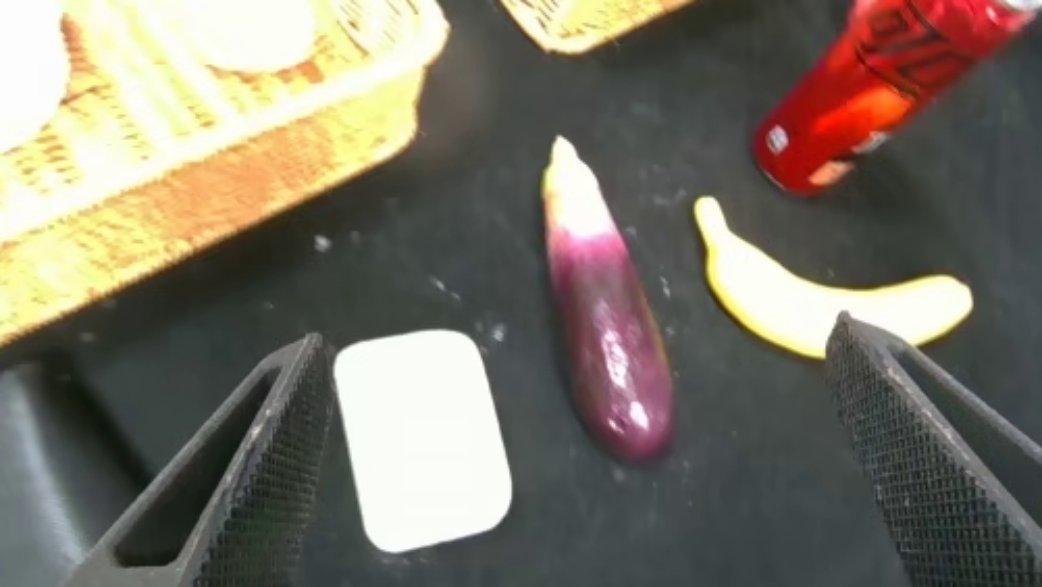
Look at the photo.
A grasp on the white soap seen at (414, 386) requires a jaw opening of about 6 cm.
From the viewpoint of this photo, the white soap seen at (414, 386) is 28 cm away.
The maximum extent of the white soap seen at (414, 386) is roughly 9 cm.
